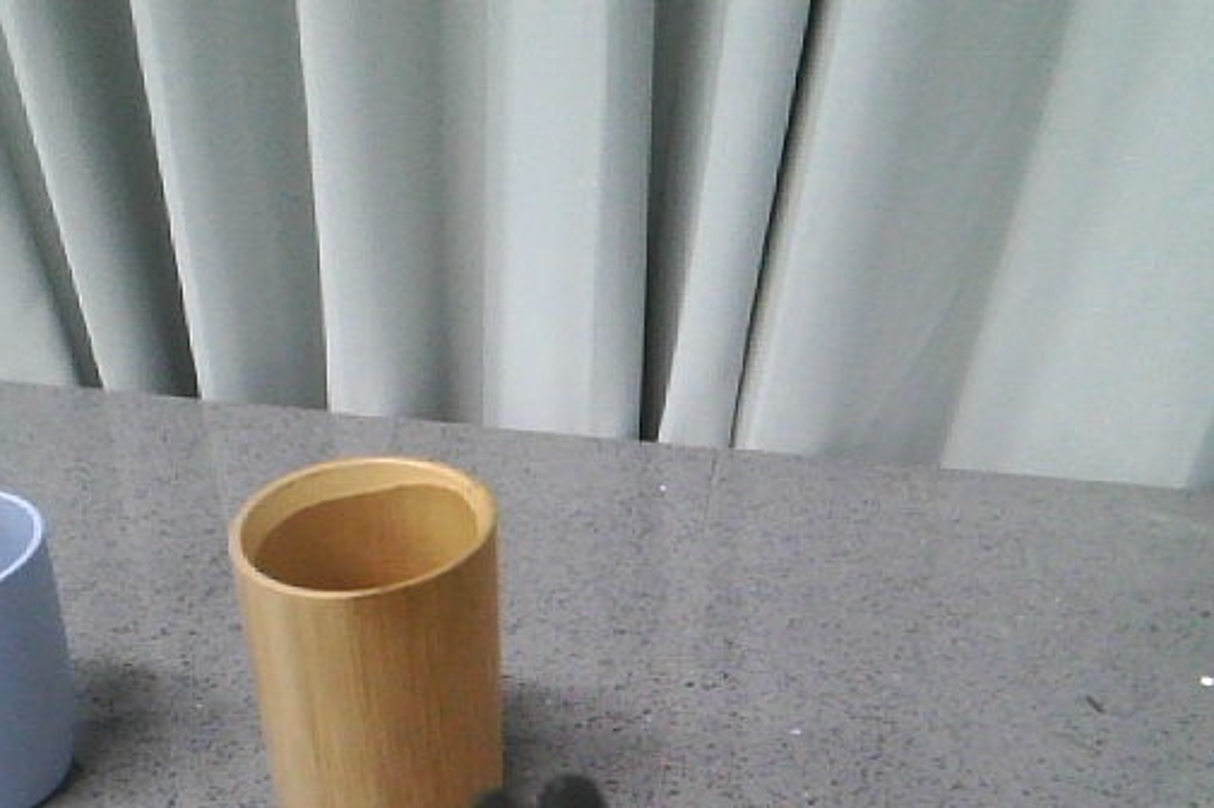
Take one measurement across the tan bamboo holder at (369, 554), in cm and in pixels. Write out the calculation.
Physical span ~ 7.5 cm
Edge pixels: (256, 681), (499, 676)
Span in pixels = sqrt((499 - 256)**2 + (681 - 676)**2) = 243 px
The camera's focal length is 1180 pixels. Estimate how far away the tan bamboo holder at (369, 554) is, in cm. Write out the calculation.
Depth = focal length * physical span / span in pixels = 1180 * 7.5 / 243 = 36.4 cm
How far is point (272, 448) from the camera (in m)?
0.67
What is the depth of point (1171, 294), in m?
0.58
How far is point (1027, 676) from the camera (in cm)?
49.9
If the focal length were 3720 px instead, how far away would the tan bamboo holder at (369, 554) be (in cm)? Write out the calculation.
Depth = focal length * physical span / span in pixels = 3720 * 7.5 / 243 = 114.8 cm
